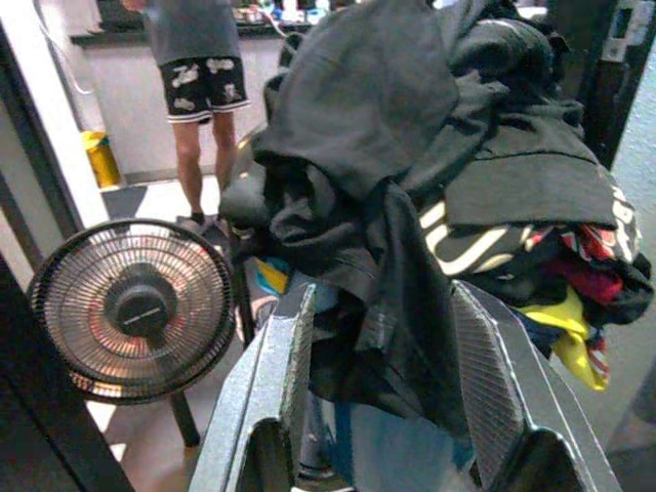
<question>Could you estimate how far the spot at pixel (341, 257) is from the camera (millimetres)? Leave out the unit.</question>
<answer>267</answer>
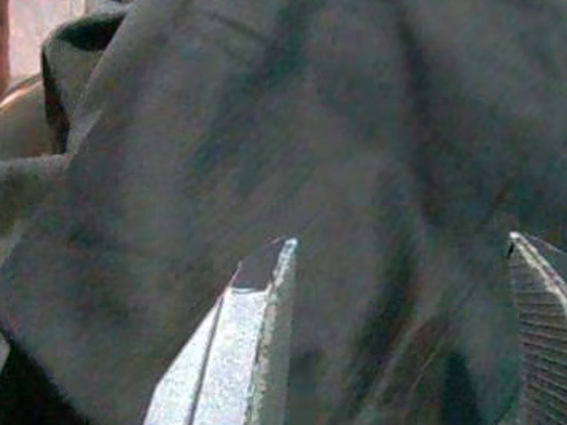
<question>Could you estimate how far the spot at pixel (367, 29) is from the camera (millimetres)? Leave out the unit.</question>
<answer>166</answer>
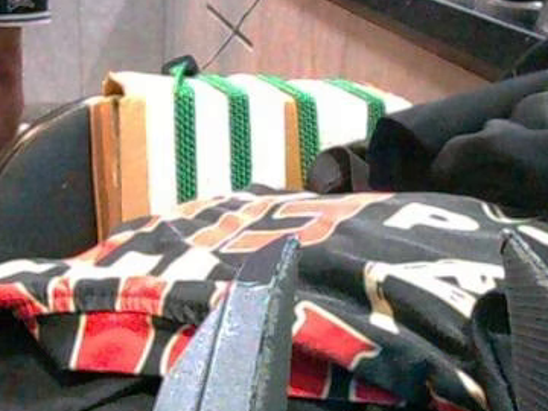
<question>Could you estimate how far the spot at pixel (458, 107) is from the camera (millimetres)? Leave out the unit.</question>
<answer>279</answer>
